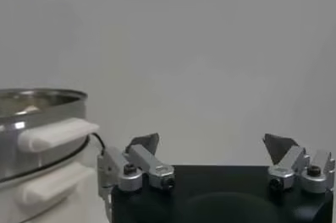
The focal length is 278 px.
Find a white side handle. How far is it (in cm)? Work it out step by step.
Location: (57, 133)
Endpoints: (19, 145), (96, 124)
Size in the image = sqrt((96 - 19)^2 + (145 - 124)^2) = 80 px
True size ≈ 9.1 cm
Distance from the camera = focal length * true size / size in the image = 278 * 9.1 / 80 = 31.6 cm
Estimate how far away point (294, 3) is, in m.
0.544
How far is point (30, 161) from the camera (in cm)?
31.7
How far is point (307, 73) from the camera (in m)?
0.546
